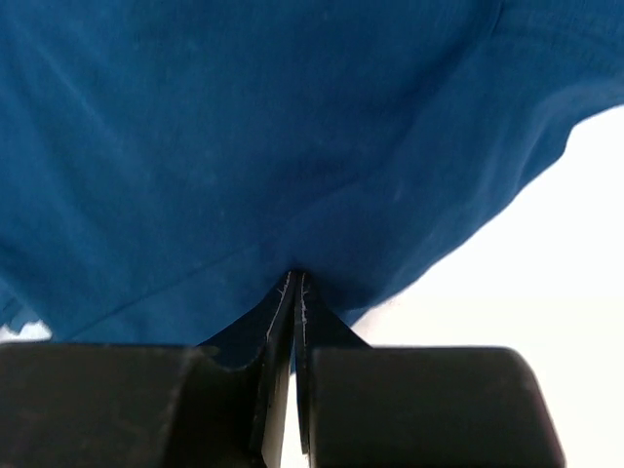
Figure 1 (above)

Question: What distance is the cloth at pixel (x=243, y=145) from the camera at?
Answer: 138 mm

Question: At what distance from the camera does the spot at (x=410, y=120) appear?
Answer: 132 mm

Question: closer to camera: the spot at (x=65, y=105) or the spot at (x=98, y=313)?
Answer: the spot at (x=65, y=105)

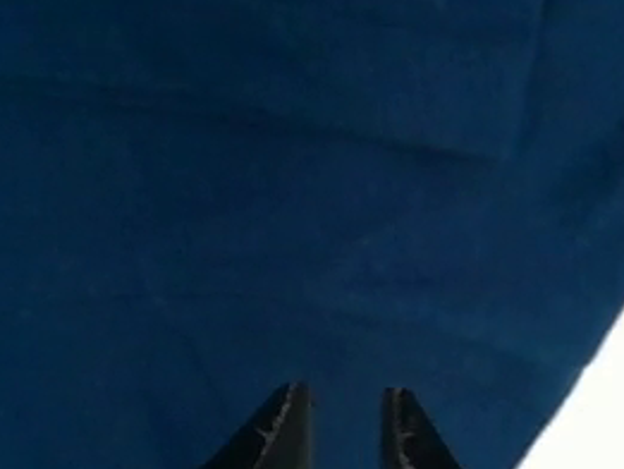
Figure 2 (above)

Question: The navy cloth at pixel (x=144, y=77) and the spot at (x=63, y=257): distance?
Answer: 47 mm

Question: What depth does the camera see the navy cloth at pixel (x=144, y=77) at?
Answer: 212 mm

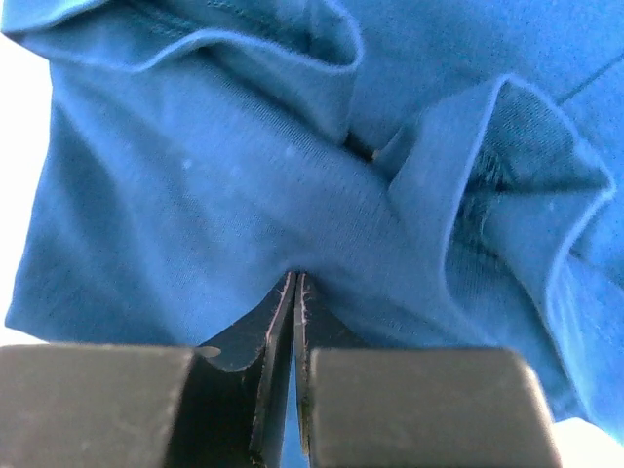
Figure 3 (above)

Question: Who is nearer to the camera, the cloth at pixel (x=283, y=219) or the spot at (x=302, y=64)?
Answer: the spot at (x=302, y=64)

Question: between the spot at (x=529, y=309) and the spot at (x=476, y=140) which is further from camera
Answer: the spot at (x=529, y=309)

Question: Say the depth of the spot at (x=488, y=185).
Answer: 114 mm

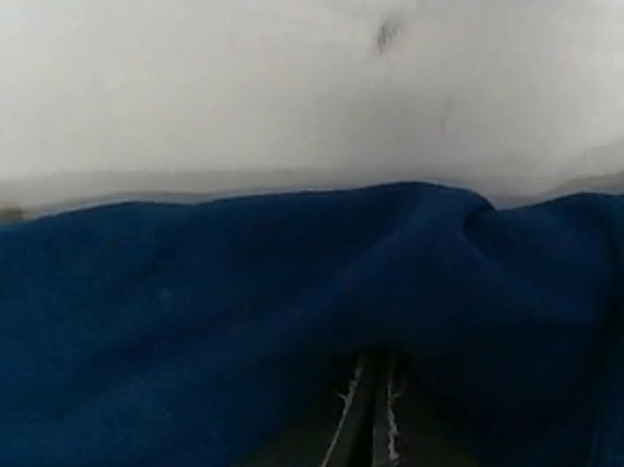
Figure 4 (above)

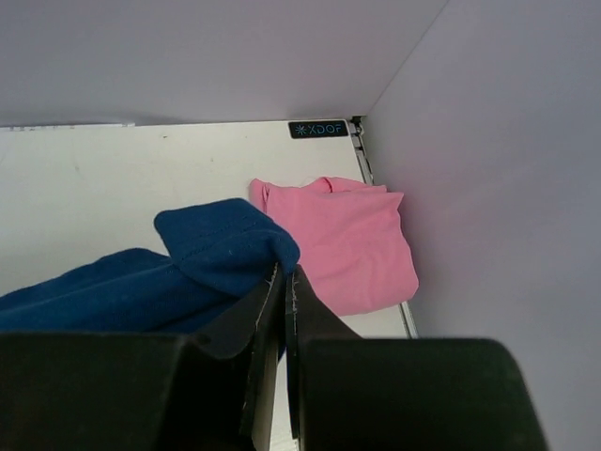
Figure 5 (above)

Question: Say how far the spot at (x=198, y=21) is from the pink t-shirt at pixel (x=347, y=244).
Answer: 359 mm

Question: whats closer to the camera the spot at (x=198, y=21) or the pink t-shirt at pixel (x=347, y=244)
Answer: the spot at (x=198, y=21)

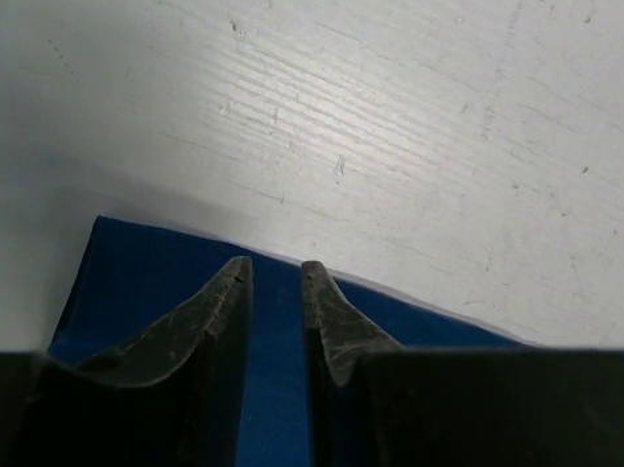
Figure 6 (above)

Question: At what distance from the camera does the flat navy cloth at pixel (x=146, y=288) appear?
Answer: 193 mm

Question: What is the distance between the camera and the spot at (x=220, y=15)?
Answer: 178 mm

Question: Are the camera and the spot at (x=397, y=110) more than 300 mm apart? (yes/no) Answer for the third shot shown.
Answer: no

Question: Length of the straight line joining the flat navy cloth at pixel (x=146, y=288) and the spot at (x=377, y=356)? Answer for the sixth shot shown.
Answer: 172 mm

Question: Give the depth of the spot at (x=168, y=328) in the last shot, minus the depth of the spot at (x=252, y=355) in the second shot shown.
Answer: -145 mm

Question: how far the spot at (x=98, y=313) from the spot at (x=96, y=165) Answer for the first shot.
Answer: 67 mm

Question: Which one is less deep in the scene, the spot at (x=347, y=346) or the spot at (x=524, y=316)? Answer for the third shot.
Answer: the spot at (x=347, y=346)

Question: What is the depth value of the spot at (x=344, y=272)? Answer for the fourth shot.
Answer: 137 mm

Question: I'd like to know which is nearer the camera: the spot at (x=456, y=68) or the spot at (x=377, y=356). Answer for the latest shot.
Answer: the spot at (x=377, y=356)

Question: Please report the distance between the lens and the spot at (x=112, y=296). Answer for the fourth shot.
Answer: 146 mm

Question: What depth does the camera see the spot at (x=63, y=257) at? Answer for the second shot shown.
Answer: 225 mm

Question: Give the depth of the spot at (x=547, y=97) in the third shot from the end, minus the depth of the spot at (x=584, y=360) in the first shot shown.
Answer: -27 mm

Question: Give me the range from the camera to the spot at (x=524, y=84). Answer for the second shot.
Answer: 215 mm

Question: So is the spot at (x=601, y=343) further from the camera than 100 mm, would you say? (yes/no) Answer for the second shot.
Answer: yes

